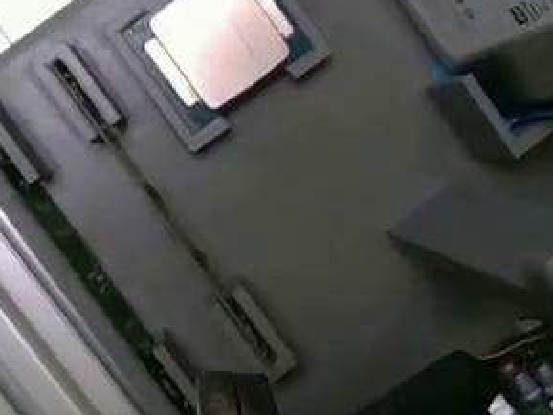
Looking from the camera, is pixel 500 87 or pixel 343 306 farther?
pixel 343 306

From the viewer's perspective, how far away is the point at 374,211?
0.303m

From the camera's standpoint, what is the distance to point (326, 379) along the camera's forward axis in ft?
1.000

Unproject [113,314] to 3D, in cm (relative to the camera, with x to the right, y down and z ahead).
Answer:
(-5.9, 3.9, 27.1)

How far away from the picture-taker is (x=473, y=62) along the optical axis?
27.5 cm

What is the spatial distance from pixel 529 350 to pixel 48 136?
18.6 centimetres

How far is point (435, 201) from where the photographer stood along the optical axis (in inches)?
11.78

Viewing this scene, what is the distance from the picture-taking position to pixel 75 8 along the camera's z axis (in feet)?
0.923

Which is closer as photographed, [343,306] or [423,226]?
[423,226]

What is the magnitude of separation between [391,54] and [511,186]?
7.1 cm

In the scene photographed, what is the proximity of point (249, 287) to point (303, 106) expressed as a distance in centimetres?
7.4

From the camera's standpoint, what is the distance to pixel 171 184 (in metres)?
0.290

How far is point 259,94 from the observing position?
29.2 centimetres

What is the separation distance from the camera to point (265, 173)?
29.5 cm

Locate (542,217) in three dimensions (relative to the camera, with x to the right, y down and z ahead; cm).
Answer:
(6.8, 0.2, 20.4)

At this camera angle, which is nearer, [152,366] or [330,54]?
[152,366]

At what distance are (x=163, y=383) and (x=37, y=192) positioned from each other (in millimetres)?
85
